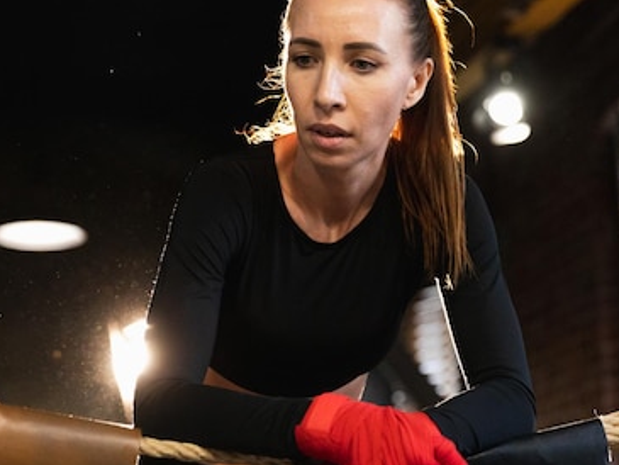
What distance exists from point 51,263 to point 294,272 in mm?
2344

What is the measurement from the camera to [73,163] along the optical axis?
3.96 meters

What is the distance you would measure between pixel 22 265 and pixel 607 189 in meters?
1.77

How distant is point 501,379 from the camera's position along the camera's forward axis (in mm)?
1388

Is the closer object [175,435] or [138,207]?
[175,435]

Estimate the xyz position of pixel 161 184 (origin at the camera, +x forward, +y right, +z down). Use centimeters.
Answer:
(393, -40, -13)

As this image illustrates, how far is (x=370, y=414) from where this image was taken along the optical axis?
1.24 meters

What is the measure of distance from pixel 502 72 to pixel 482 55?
13 cm

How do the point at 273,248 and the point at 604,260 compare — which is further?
the point at 604,260

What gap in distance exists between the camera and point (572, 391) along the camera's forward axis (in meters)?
4.46

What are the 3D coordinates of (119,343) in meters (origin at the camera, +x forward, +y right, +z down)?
(3.24, -0.43, 0.25)

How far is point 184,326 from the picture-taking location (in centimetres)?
132

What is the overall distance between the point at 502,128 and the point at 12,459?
3.36 metres

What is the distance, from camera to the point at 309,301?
1405 mm

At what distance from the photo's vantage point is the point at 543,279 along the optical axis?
470 centimetres

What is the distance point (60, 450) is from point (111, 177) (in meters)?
2.65

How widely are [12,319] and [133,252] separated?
35 centimetres

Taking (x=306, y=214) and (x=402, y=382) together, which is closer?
(x=306, y=214)

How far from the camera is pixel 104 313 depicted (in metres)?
3.39

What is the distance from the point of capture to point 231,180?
55.6 inches

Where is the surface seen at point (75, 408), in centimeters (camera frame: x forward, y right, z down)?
(326, -53, 40)
